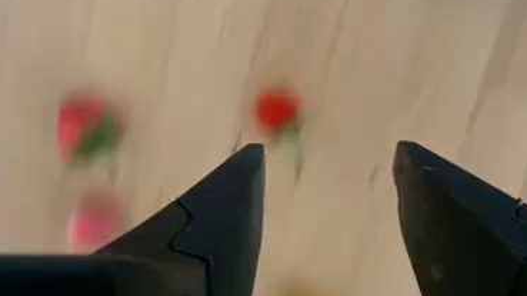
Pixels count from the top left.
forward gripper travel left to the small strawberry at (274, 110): 165 millimeters
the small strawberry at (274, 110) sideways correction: left 11 millimeters
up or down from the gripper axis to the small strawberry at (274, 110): down
